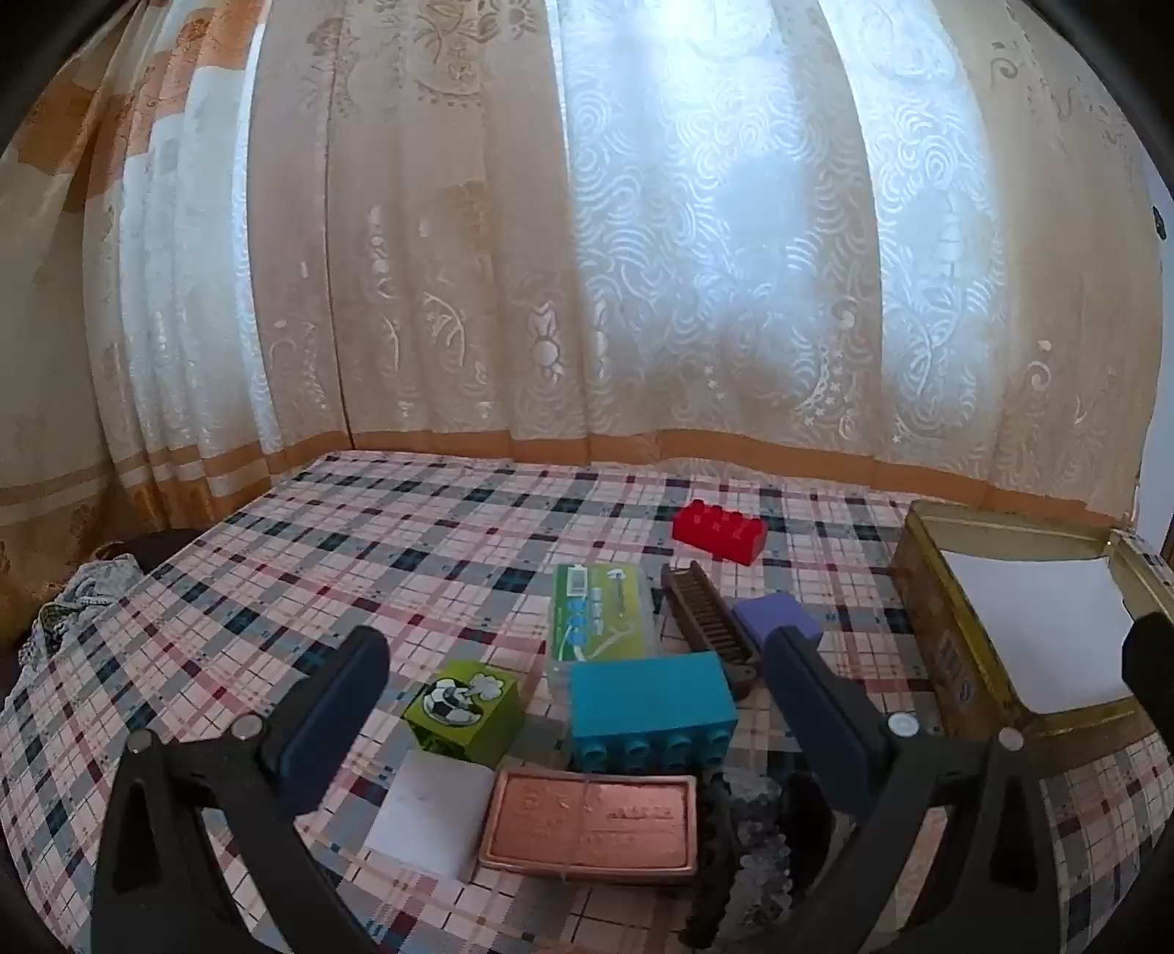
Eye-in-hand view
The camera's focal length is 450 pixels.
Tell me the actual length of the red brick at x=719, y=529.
approximately 2.7 inches
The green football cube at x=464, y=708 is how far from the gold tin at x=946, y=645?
approximately 9.2 inches
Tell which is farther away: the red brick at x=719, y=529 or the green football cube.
the red brick
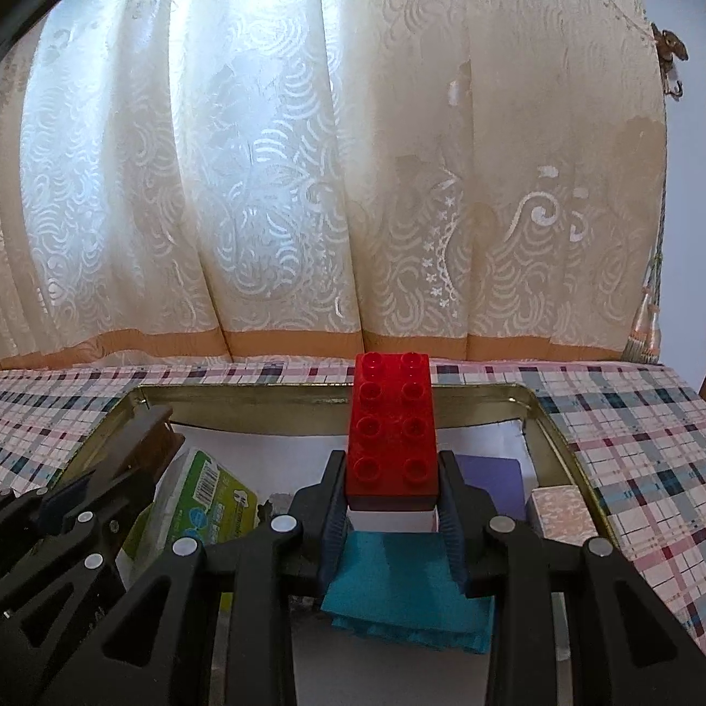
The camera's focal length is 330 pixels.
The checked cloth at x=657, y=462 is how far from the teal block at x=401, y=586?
approximately 9.2 inches
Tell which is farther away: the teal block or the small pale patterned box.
the small pale patterned box
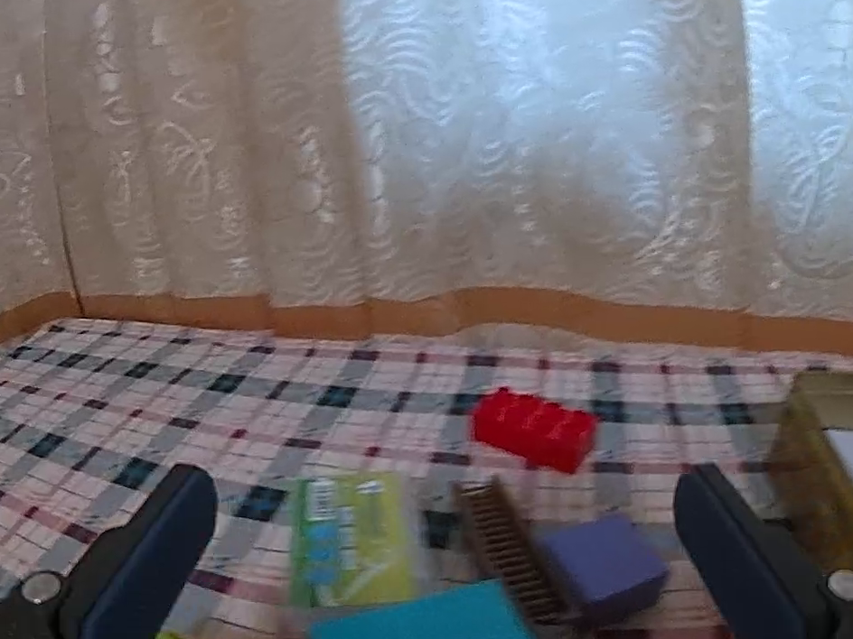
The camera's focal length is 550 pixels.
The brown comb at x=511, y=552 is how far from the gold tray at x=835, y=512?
approximately 5.3 inches
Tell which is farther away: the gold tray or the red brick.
the red brick
